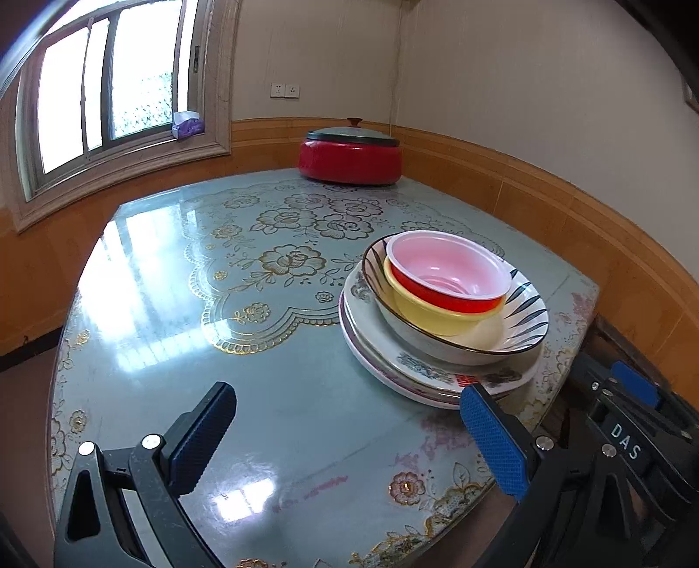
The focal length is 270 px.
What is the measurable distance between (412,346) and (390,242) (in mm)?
100

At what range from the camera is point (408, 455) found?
0.587ft

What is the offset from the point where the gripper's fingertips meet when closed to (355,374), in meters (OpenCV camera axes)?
(0.007, 0.028, 0.108)

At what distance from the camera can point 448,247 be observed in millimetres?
265

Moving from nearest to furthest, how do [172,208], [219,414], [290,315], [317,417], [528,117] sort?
[219,414]
[317,417]
[290,315]
[172,208]
[528,117]

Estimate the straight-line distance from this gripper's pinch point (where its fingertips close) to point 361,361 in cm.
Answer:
8.5

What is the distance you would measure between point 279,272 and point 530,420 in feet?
1.17

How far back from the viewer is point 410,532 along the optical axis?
0.428ft

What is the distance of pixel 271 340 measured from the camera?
0.27m

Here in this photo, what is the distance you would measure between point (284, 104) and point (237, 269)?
135.2cm

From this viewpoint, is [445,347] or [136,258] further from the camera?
[136,258]

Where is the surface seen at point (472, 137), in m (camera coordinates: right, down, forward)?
(0.712, -0.959, 1.196)

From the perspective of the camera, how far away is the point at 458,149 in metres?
1.30

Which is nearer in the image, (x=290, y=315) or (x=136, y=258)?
(x=290, y=315)

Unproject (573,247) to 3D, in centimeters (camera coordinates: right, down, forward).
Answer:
(110.3, -28.6, 94.6)

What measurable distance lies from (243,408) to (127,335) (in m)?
0.20

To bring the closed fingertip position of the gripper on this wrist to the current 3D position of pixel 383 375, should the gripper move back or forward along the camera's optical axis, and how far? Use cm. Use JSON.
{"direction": "forward", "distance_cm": 7.1}

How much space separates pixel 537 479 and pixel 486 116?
1.65 meters

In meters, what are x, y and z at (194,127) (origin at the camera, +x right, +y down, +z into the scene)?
(-0.783, -0.906, 0.978)

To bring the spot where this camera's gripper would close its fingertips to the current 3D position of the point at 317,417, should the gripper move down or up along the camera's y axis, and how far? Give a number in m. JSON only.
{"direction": "down", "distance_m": 0.055}

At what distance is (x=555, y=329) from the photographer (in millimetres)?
305

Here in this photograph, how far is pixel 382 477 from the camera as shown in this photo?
16.5cm

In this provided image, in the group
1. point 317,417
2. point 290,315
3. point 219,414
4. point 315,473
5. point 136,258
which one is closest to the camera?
point 219,414

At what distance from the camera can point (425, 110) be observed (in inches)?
53.05

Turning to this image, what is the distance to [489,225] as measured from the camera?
0.62 meters

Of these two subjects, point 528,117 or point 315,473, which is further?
point 528,117
